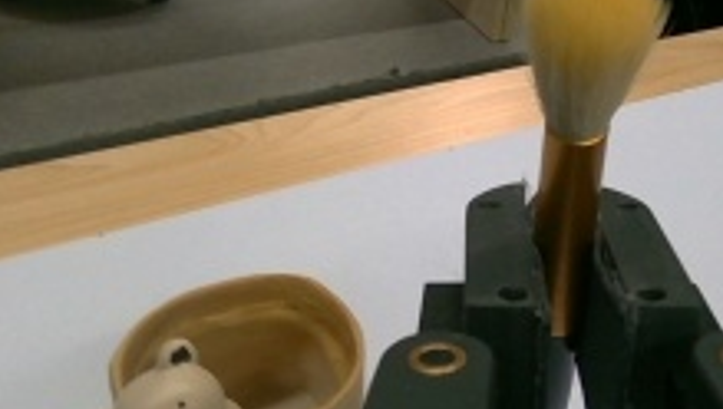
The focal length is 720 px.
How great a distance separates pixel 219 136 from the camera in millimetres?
480

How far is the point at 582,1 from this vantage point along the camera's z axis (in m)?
0.070

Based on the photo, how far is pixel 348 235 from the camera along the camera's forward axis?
38.5 cm

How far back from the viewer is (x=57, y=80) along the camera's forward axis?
1.568 m

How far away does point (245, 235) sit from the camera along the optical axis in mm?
383

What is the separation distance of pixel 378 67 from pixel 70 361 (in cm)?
140.2

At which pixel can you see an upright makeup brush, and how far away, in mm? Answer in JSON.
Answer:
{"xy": [589, 57], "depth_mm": 72}

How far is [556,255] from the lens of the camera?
0.092 m

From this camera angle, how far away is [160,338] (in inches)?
9.61

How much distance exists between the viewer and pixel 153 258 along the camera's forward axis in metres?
0.370

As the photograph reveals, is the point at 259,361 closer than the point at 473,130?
Yes

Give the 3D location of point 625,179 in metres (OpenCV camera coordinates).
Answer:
(0.165, -0.016, 0.429)

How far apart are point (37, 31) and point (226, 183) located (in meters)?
1.461

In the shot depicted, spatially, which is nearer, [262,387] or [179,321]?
[179,321]

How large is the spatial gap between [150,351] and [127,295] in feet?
0.398

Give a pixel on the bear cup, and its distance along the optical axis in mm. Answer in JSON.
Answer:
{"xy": [249, 361], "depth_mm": 274}

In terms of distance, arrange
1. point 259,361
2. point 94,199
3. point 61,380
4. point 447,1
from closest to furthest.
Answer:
point 259,361 → point 61,380 → point 94,199 → point 447,1

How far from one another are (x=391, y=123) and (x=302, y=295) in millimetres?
258

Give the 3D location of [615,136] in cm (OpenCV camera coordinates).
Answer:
(17.2, -4.6, 46.4)
